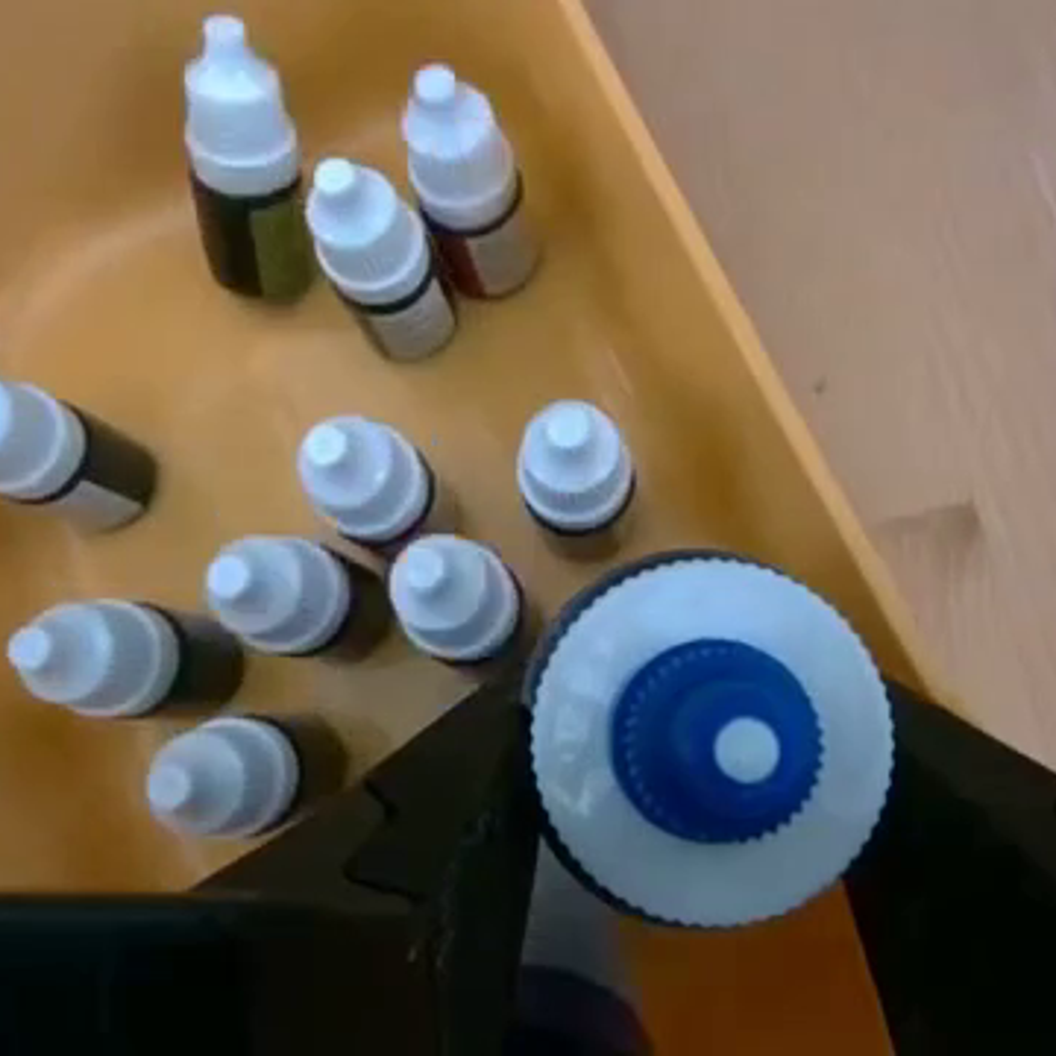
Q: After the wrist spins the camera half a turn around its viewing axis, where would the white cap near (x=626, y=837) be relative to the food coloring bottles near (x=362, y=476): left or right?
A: left
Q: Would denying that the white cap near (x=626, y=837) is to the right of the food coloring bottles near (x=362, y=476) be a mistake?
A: yes
